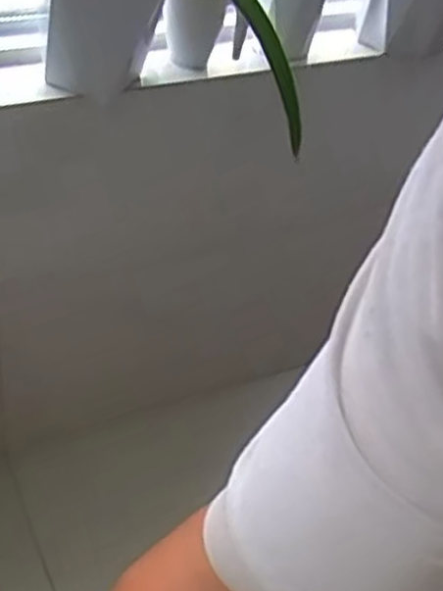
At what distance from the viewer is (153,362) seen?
1.455 metres

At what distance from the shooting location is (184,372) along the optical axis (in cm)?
149.9

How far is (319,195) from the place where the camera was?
1.236 m

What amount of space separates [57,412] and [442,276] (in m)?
1.263

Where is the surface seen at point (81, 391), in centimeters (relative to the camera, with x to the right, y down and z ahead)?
(-26.3, 18.0, 142.7)

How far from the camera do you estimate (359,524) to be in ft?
0.969

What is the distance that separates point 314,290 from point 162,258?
320 millimetres

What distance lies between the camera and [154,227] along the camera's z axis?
4.013 feet

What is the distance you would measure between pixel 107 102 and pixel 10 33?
0.164 metres

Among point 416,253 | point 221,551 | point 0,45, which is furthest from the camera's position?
point 0,45

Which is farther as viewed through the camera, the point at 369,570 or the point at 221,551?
the point at 221,551

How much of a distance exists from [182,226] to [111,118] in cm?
28.0

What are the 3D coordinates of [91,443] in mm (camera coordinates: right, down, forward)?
(-256, 290, 1498)

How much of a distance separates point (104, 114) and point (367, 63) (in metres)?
0.395

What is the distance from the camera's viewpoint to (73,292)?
1264mm

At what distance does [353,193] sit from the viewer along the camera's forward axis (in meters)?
1.253

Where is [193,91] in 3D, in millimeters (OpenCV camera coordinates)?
(-39, -274, 1024)

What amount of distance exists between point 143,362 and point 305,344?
1.054 feet

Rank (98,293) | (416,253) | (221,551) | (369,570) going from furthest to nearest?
(98,293) → (221,551) → (369,570) → (416,253)

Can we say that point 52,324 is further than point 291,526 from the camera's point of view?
Yes

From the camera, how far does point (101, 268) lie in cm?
124.7

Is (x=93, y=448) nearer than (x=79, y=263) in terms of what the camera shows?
No

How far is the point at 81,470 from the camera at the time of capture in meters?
1.495
